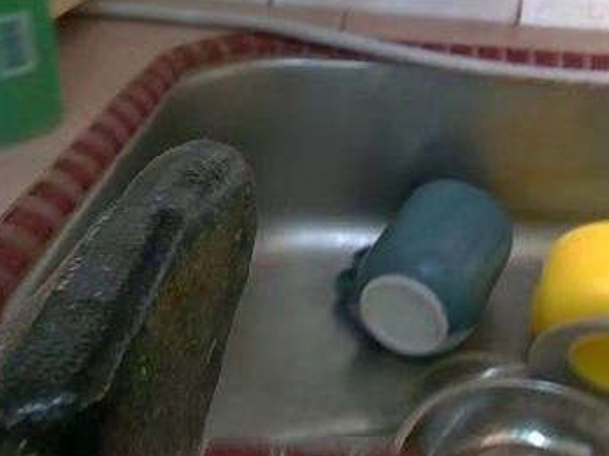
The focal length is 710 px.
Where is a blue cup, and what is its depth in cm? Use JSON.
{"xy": [418, 290], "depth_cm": 39.7}
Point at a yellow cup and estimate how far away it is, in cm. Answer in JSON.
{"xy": [594, 276], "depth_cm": 37.5}
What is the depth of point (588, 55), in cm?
48.7
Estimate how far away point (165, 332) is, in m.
0.068
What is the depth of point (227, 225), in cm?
8.9
